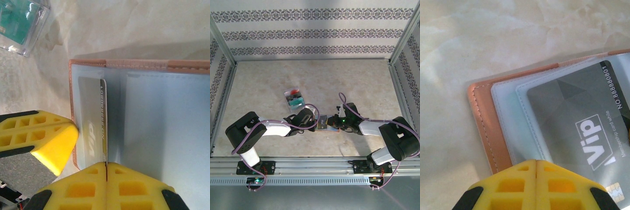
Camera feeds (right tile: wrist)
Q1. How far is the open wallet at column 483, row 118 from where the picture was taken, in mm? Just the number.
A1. 97

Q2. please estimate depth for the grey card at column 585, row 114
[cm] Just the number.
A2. 9.9

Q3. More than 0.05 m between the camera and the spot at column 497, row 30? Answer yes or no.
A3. yes

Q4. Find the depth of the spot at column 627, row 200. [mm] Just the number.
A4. 96

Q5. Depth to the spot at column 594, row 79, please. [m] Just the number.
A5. 0.101

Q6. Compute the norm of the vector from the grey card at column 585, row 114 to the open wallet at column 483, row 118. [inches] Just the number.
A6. 2.3

